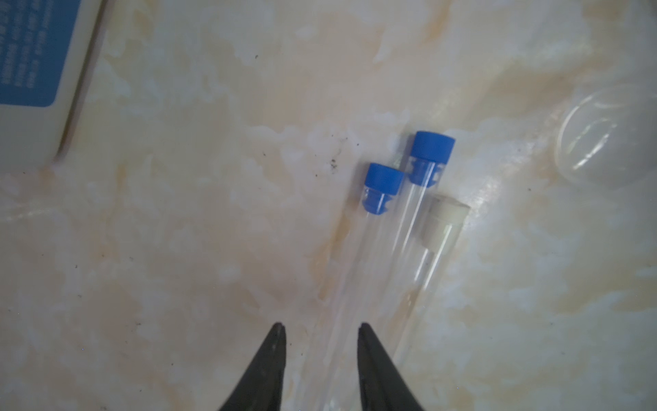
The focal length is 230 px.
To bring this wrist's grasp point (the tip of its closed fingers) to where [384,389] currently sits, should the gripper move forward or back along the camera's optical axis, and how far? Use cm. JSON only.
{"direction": "back", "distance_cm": 3.3}

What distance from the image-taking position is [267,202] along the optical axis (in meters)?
0.12

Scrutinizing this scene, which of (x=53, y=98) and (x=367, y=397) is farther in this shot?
(x=53, y=98)

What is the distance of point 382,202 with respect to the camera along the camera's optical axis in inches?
4.21

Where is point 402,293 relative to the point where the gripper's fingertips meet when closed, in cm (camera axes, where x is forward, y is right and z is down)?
(2.8, 4.5, -0.7)

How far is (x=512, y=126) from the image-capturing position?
9.8cm

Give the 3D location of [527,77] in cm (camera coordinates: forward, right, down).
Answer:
(9.3, 8.4, -4.8)

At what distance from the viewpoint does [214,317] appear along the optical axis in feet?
0.49

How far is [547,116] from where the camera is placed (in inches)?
3.73

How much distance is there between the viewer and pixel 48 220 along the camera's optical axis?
157 mm

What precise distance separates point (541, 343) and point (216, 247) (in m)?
0.18

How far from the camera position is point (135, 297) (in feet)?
0.52

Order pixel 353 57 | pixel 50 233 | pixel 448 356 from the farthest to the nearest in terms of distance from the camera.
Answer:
pixel 50 233 → pixel 448 356 → pixel 353 57

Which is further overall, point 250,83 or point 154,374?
point 154,374

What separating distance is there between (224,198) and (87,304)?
0.465 ft

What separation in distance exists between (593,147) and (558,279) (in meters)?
0.06

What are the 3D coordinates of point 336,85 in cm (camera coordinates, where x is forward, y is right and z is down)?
(10.7, 0.8, -5.2)

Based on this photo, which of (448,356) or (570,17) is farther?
(448,356)

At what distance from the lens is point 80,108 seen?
0.436 ft

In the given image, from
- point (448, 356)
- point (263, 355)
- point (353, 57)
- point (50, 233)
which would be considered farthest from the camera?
point (50, 233)

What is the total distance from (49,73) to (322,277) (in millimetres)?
164

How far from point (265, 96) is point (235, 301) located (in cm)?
11.3

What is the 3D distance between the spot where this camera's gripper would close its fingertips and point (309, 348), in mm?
56

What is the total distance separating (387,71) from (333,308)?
11.7 cm

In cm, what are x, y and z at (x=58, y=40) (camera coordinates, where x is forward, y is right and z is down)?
(10.6, -12.0, -7.1)

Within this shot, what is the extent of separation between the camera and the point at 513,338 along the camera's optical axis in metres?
0.12

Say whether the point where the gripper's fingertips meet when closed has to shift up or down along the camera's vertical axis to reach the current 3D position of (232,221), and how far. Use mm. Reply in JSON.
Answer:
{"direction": "up", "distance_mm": 42}
